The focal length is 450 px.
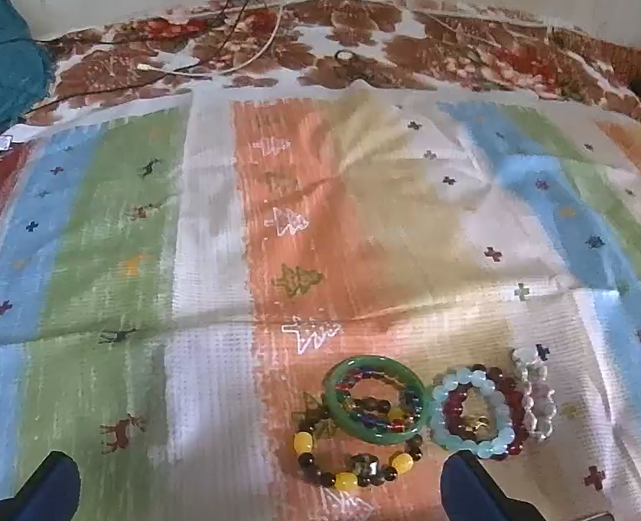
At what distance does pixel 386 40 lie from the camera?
0.780 m

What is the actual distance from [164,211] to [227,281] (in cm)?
11.8

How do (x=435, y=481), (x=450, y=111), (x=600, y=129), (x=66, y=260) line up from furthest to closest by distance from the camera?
(x=600, y=129)
(x=450, y=111)
(x=66, y=260)
(x=435, y=481)

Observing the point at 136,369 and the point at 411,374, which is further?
the point at 411,374

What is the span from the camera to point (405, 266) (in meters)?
0.384

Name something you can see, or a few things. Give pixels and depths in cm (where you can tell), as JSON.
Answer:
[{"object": "green bangle", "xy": [374, 397]}, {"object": "white bracelet", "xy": [535, 396]}, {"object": "striped cloth", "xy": [109, 263], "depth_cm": 37.1}, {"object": "pale blue bracelet", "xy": [468, 410]}, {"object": "yellow-and-brown beaded bracelet", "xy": [354, 462]}]

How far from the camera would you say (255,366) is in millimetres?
305

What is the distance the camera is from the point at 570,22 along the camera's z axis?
2.975ft

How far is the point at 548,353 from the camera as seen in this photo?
0.333 metres

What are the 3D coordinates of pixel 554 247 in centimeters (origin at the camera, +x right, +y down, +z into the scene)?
(24.8, -2.3, 42.5)

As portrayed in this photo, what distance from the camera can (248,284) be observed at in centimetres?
36.6

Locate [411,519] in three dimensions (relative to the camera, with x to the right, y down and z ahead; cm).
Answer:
(6.2, 15.8, 23.9)

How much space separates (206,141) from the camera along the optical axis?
1.701 ft

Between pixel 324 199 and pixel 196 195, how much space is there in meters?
0.130

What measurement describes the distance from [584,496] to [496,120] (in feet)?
1.778

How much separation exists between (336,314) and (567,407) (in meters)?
0.202

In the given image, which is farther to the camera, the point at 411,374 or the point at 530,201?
the point at 530,201

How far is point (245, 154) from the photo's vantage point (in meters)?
0.499
